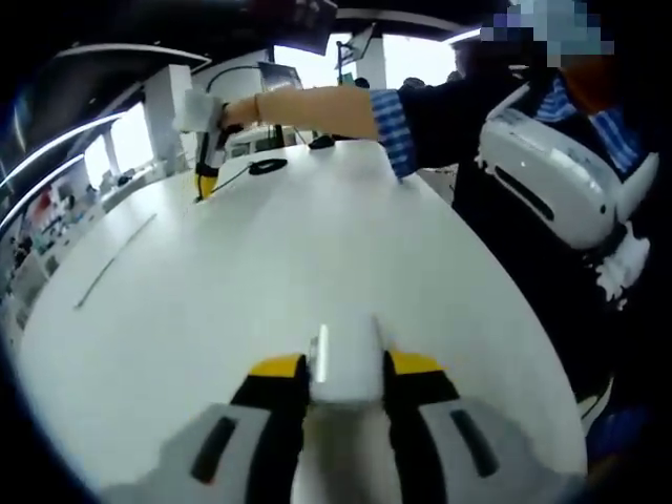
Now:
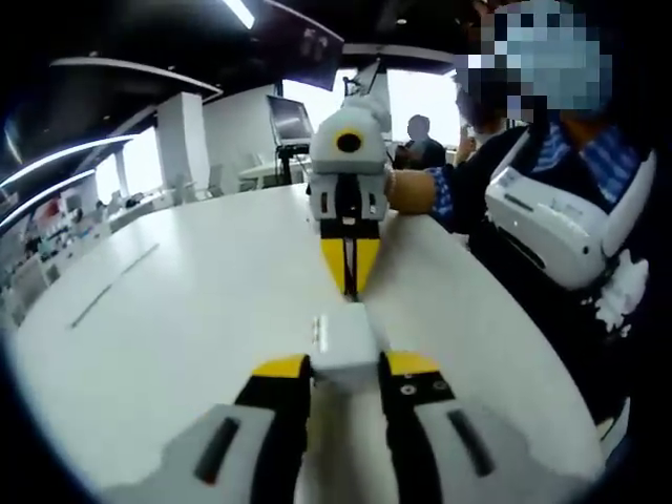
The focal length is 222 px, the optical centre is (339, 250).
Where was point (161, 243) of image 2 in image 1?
[157, 214]
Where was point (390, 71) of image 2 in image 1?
[386, 36]
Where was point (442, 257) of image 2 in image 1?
[430, 216]
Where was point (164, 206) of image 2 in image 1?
[156, 178]
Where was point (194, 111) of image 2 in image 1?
[183, 82]
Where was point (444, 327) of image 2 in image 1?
[429, 279]
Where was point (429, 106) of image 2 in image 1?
[425, 70]
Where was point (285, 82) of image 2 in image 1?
[276, 48]
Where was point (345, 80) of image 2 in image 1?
[339, 44]
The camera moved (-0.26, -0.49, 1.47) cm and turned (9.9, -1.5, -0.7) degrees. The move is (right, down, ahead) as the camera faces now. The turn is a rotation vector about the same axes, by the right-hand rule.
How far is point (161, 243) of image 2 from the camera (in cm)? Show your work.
In image 1: (157, 214)
Lens distortion: too large to triangulate
Depth ≈ 39.4 cm
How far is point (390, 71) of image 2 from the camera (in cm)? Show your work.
In image 1: (386, 36)
Lens distortion: too large to triangulate
Depth ≈ 341.1 cm
